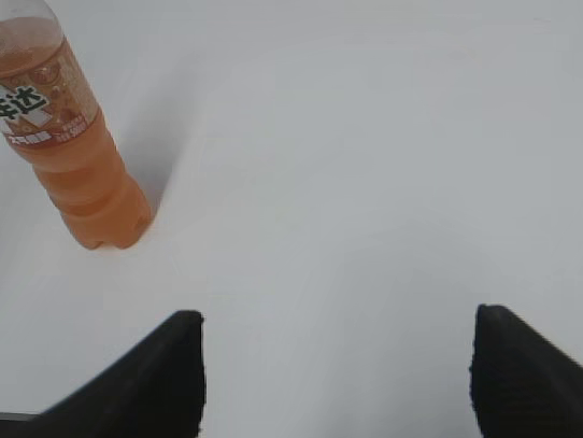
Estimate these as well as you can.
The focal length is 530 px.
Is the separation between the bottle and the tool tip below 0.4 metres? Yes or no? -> Yes.
